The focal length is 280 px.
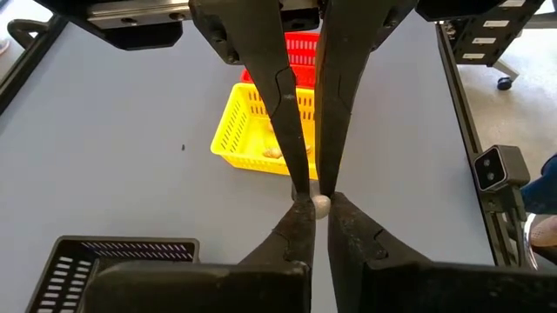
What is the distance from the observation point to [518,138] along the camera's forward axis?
1313mm

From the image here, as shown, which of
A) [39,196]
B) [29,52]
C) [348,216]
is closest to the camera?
[348,216]

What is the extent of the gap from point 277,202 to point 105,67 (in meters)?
0.402

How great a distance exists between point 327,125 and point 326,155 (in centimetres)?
1.2

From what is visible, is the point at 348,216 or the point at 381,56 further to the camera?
the point at 381,56

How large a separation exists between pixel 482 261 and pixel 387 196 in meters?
0.121

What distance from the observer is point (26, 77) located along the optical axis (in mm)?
499

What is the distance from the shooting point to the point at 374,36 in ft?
0.306

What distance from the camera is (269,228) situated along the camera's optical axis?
343 millimetres

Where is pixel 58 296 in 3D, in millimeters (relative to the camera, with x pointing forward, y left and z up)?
(288, 229, -142)

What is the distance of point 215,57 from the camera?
0.493 meters

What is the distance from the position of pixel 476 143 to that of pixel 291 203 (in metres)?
0.267

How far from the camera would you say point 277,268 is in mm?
35

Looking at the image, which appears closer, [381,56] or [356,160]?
[356,160]

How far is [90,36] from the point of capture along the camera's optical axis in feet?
1.774

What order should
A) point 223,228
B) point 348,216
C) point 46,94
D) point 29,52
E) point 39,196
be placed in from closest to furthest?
point 348,216, point 223,228, point 39,196, point 46,94, point 29,52

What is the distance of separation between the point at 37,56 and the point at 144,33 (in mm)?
561

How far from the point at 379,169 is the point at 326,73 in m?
0.301

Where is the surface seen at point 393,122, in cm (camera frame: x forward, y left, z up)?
(40.9, -16.4, 5.4)

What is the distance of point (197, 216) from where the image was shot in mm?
355

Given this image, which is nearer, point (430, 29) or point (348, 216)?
point (348, 216)

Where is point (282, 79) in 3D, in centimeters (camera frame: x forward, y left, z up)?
(10.1, -0.1, 2.9)

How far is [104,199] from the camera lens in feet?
1.224
